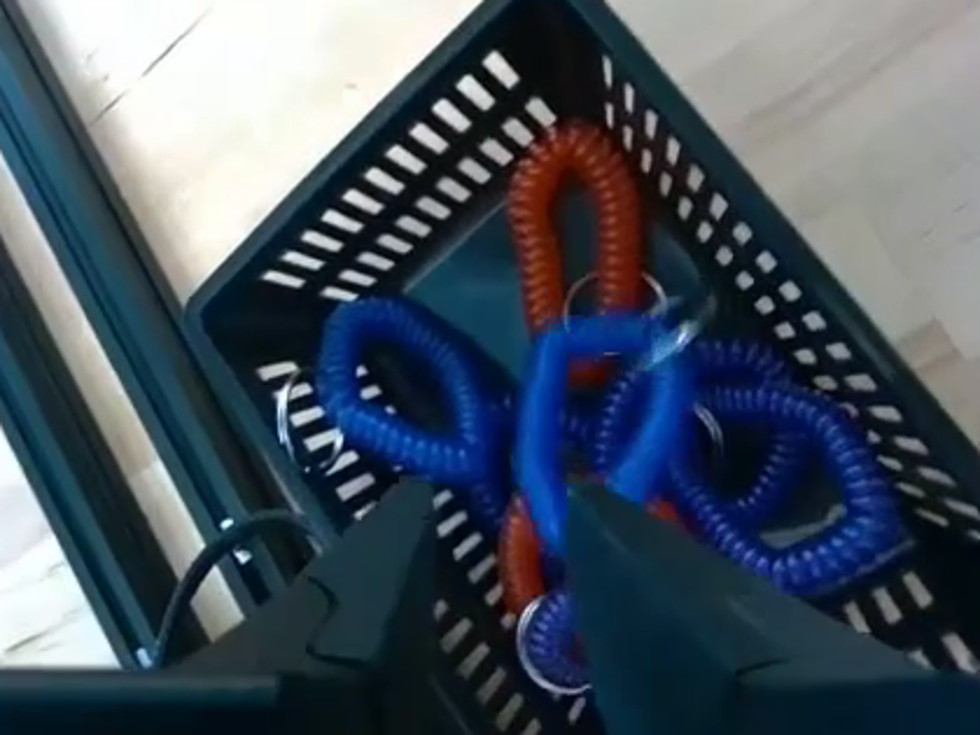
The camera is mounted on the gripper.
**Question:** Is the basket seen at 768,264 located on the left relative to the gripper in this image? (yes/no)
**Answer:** no

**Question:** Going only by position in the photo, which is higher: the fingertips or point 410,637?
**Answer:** the fingertips

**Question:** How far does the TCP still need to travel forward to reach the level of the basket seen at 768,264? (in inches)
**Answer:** about 1.7in

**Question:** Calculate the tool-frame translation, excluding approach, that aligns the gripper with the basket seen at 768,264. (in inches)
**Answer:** right 2.1in and up 1.1in

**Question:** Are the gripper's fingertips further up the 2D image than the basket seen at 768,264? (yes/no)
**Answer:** no

